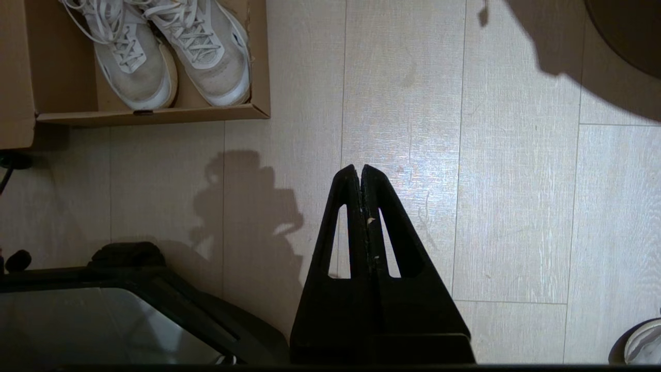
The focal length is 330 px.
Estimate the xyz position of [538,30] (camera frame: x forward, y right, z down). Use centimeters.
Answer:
(57.4, 35.4, -27.3)

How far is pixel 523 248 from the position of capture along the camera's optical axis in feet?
1.980

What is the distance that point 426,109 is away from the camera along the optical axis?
580 millimetres

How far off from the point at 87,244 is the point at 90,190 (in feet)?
0.324

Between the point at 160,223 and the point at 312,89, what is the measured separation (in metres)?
0.359

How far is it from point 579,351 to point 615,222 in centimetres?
25.0

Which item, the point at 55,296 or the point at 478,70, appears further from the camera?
the point at 478,70

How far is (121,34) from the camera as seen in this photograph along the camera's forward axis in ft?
1.639

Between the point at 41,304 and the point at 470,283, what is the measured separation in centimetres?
62.2

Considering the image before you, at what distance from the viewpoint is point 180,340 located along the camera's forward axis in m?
0.363

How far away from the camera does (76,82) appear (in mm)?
533

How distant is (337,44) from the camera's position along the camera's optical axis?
0.569 meters

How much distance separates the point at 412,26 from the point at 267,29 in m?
0.247

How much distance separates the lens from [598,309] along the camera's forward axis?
24.22 inches

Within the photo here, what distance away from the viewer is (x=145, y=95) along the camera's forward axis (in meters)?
0.519

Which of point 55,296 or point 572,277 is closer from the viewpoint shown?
point 55,296

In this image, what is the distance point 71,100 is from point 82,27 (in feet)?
0.367

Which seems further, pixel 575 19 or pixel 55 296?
pixel 575 19

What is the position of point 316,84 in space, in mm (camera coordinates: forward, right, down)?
(573, -30, -177)

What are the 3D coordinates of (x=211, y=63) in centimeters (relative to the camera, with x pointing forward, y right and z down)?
(50.7, -18.6, -19.0)

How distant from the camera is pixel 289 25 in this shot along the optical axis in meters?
0.566
